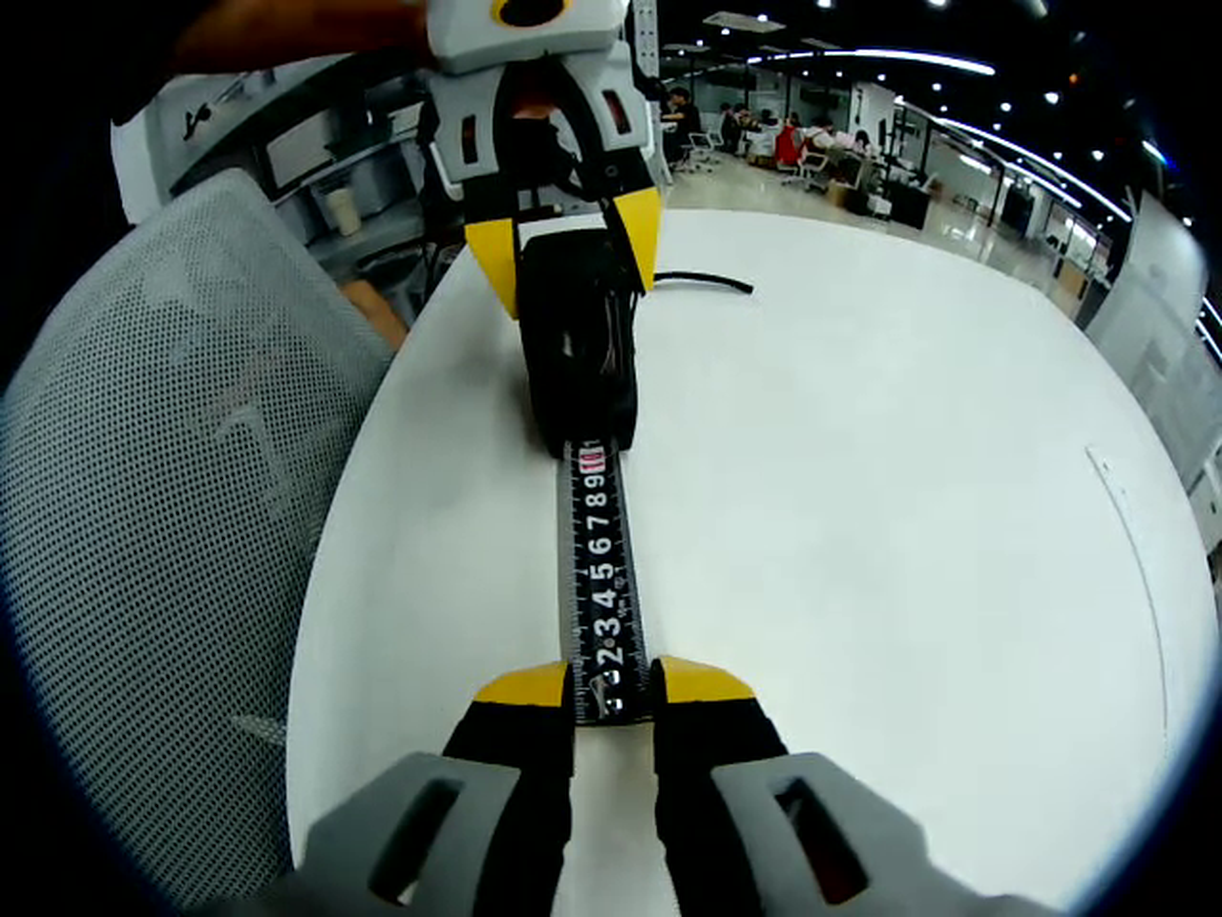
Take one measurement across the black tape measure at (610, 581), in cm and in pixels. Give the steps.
Physical size ≈ 2.3 cm
Endpoints: (567, 586), (635, 579)
Apparent size = √((635 − 567)² + (586 − 579)²) = 68 px
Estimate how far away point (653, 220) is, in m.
0.15
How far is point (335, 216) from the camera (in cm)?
79.7
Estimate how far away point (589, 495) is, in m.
0.16
